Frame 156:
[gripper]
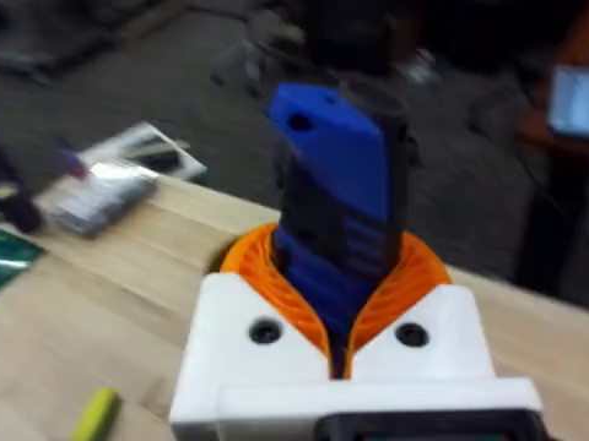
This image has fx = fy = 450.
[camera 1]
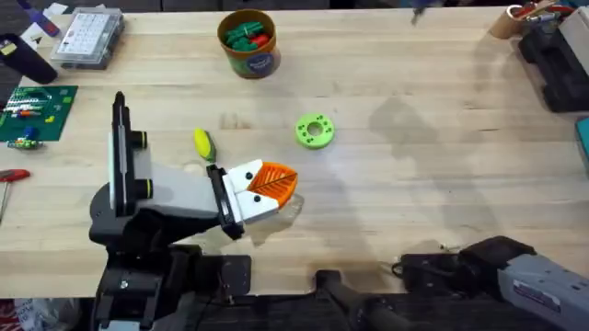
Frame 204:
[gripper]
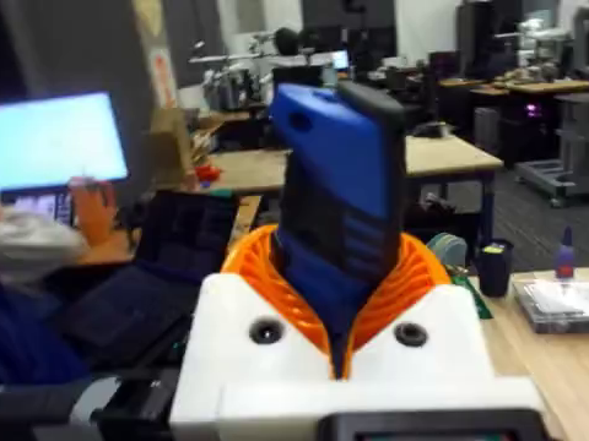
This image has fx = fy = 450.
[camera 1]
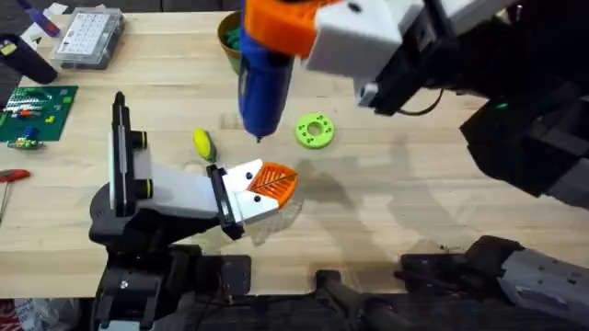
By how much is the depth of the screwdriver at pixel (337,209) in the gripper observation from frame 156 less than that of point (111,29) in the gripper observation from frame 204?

7.4 feet

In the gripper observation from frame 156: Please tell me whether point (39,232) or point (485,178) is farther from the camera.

point (485,178)

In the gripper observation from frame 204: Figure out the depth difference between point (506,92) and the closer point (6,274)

about 10.8 feet

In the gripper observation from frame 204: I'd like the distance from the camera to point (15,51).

about 7.5 feet

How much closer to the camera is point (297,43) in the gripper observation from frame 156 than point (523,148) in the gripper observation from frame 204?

4.2 feet

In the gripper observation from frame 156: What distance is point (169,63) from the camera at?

about 12.0 feet

